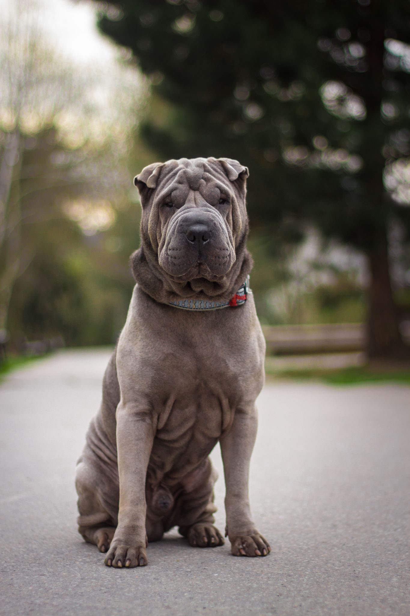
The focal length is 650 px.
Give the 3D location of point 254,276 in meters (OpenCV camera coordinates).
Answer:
(2.54, -1.60, 33.44)

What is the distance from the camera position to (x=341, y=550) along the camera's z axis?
3.19 meters

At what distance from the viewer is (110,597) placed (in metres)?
2.43

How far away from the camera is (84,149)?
2303cm

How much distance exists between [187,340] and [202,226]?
559 millimetres

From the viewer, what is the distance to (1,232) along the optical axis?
2073 cm

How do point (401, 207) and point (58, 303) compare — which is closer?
point (401, 207)

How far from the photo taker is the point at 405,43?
1344 centimetres

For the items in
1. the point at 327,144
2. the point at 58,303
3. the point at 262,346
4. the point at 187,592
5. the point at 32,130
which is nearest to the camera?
the point at 187,592

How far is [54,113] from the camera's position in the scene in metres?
21.0

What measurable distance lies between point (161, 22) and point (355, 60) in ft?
13.6

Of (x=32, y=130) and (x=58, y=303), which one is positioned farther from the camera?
(x=58, y=303)

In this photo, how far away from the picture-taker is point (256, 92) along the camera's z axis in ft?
41.9

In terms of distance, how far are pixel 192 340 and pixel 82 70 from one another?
19.4m

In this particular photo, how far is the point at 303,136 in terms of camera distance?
1220cm

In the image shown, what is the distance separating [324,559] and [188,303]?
1345mm

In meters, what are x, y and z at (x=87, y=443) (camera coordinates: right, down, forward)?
(-0.61, 0.71, 3.39)

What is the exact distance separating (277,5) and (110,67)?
9546 millimetres

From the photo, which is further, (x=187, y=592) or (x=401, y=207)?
(x=401, y=207)

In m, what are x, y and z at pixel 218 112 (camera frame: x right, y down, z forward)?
(0.28, -4.14, 13.78)

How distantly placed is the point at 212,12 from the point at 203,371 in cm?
1164

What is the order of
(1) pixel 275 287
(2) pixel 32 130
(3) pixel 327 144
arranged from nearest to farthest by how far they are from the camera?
(3) pixel 327 144 → (2) pixel 32 130 → (1) pixel 275 287

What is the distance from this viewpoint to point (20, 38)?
62.7 feet
